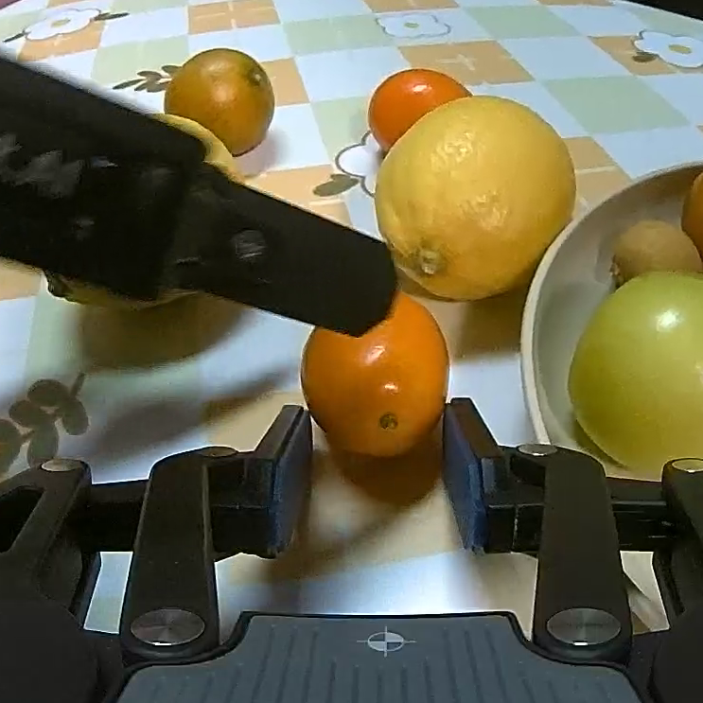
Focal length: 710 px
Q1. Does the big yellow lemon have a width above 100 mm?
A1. No

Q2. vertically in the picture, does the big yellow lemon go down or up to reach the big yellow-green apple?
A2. Down

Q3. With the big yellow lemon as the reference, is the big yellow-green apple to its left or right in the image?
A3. Right

